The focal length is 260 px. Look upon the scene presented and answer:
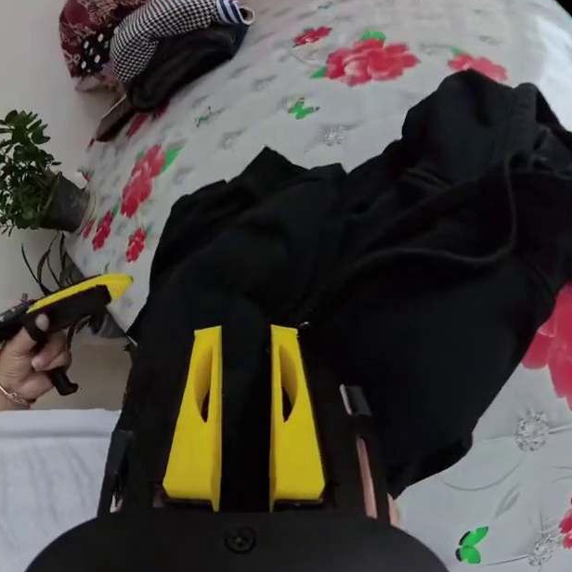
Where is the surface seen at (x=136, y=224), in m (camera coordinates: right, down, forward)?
(-0.410, -0.191, 0.655)

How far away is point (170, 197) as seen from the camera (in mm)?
590

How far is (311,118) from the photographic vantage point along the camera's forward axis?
431mm

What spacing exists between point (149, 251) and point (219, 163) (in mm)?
265

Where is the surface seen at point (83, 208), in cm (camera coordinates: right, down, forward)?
(-83.6, -38.0, 89.0)

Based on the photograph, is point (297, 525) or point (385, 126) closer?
point (297, 525)

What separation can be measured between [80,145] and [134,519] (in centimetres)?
190.1

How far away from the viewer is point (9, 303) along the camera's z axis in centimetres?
98.0

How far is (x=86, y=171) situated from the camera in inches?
45.82

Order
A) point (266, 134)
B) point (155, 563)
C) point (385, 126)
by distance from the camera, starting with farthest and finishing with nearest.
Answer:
1. point (266, 134)
2. point (385, 126)
3. point (155, 563)

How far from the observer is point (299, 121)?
443 mm

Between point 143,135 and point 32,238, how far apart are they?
0.938 metres

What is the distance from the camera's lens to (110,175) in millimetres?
893

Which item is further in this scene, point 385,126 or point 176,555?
point 385,126

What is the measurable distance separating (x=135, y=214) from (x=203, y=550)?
81.0 cm

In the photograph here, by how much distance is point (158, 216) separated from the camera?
0.597 meters

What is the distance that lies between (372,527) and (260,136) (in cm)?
56.2

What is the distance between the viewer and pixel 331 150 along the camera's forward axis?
392 mm

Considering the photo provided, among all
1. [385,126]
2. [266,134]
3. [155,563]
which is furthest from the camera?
[266,134]

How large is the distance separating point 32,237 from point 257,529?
173.1 cm

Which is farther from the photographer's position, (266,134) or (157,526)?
(266,134)

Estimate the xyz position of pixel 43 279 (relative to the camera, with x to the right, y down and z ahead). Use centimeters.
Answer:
(-134.0, -10.8, 106.2)

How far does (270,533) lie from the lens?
0.120 feet
